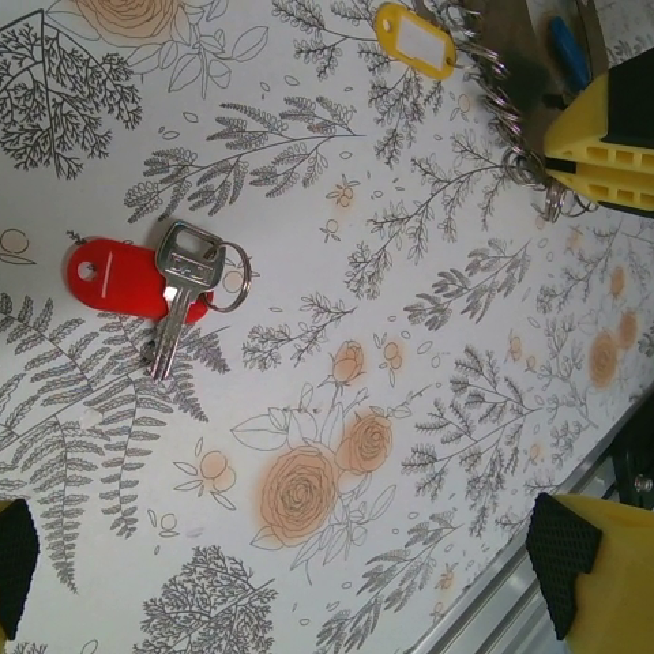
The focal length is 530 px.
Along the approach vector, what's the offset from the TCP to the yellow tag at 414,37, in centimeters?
That'd be 20.1cm.
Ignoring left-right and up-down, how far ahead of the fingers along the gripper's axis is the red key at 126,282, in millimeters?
About 88mm.
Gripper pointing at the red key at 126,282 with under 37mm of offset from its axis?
No
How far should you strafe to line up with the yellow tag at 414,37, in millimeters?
From here, 61mm right.
